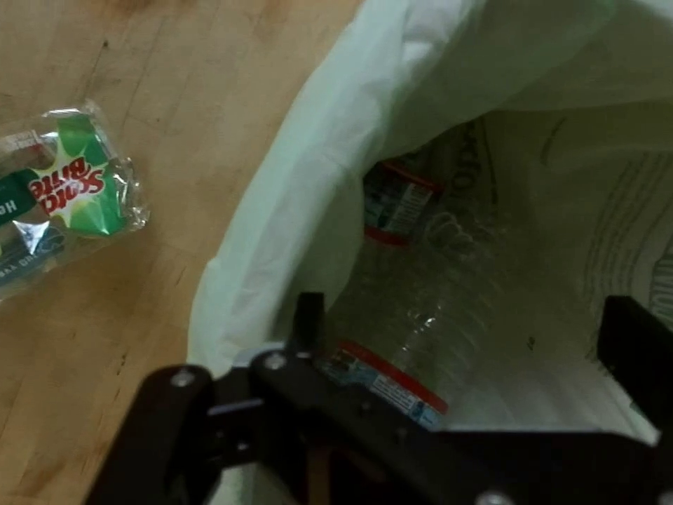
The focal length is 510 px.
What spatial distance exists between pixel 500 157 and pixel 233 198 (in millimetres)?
174

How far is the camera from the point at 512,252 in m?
0.269

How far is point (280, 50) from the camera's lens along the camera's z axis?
31.3cm

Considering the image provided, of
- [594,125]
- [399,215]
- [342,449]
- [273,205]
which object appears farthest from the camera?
[399,215]

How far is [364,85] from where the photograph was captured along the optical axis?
0.427 feet

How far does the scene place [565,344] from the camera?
0.776 feet

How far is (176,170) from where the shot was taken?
328 millimetres

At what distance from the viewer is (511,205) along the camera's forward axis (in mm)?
265

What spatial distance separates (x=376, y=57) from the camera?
0.129 m

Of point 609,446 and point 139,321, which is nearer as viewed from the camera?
point 609,446

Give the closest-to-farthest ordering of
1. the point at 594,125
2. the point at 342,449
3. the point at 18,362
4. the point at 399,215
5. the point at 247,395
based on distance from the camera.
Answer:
the point at 342,449 < the point at 247,395 < the point at 594,125 < the point at 399,215 < the point at 18,362

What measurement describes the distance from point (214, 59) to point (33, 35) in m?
0.093

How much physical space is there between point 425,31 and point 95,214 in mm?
240

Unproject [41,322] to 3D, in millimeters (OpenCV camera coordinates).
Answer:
(-194, 46, 350)

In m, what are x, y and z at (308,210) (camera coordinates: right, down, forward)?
(-0.007, -0.011, 0.136)

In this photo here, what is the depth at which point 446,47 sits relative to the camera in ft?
0.424

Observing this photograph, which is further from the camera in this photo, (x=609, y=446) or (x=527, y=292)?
(x=527, y=292)

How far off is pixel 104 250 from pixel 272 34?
17.2 cm

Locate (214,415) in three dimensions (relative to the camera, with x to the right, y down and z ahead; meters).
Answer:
(-0.026, 0.034, 0.110)

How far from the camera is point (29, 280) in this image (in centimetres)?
31.7

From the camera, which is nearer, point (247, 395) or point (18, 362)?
point (247, 395)

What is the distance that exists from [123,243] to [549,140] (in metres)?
0.263

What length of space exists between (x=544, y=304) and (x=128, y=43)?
265mm
